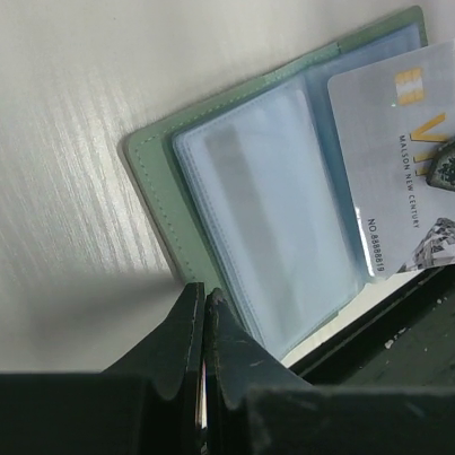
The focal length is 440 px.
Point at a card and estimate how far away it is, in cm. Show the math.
Position in the image: (399, 106)
Edges: (410, 52), (451, 263)
Apparent size = √((451 − 410)² + (263 − 52)²) = 215 px
Physical size ≈ 8.3 cm
Depth = focal length × physical size ÷ apparent size = 440 × 8.3 ÷ 215 = 17.0 cm
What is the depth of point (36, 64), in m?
0.122
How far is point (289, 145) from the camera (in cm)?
16.2
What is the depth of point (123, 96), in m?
0.136
